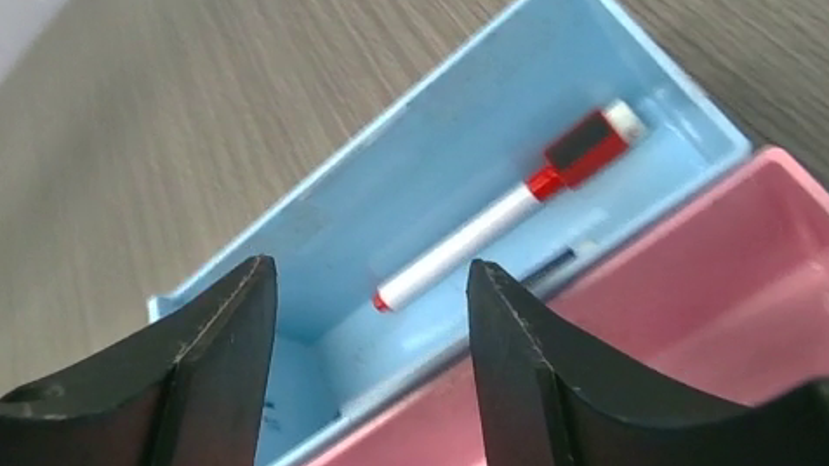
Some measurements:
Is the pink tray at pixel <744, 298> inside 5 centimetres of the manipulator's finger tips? No
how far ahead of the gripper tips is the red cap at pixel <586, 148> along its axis 2.6 inches
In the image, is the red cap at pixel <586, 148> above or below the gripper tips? Above
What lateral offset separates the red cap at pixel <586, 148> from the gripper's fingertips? Right by 2.6 inches
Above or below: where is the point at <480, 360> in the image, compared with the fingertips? Below
